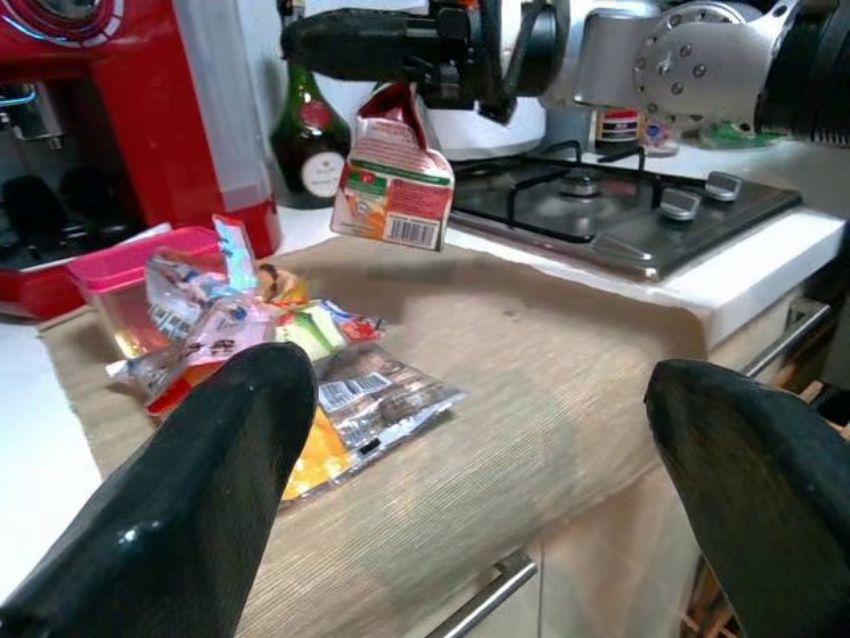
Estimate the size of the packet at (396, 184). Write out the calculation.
Actual size ≈ 7.7 cm
Edges: (385, 242), (415, 96)
Size in the image = √((415 - 385)² + (242 - 96)²) = 149 px
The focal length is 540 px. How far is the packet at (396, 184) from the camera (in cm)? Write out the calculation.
Distance = focal length · actual size / size in the image = 540 · 7.7 / 149 = 27.9 cm
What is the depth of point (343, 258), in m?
0.483
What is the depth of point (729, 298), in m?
0.377
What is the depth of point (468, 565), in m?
0.247
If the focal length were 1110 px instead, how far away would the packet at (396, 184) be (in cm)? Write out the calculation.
Distance = focal length · actual size / size in the image = 1110 · 7.7 / 149 = 57.4 cm
